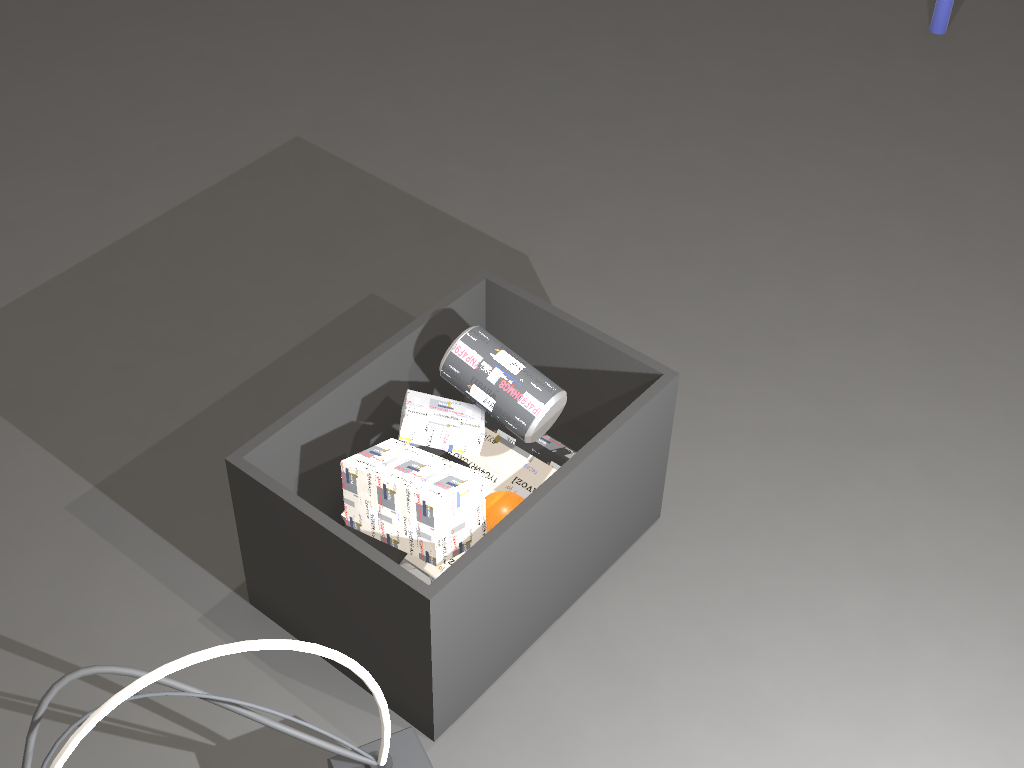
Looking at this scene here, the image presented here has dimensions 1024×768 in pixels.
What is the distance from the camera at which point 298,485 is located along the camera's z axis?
4.724 ft

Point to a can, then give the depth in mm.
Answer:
(502, 384), 1420 mm

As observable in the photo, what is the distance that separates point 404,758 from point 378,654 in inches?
5.55

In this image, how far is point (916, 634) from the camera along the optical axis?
1.48 metres

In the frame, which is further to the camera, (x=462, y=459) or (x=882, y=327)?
(x=882, y=327)

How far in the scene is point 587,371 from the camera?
59.71 inches

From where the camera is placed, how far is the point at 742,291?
1.89m

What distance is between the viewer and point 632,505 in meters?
1.50

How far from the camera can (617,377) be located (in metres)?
1.49

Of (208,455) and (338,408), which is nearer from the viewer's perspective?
(338,408)

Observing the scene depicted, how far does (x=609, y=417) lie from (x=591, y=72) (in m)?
0.92

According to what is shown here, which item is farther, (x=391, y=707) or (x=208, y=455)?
(x=208, y=455)

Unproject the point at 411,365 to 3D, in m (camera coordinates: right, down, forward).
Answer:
(-0.107, -0.020, 1.507)

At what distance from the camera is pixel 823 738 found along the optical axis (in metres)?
1.38

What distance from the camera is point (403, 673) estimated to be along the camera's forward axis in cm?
133.5

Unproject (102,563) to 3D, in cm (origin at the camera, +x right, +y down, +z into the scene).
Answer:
(-44.1, 19.3, 152.6)

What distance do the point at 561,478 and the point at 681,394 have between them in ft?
1.46

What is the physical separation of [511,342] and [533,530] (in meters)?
0.31
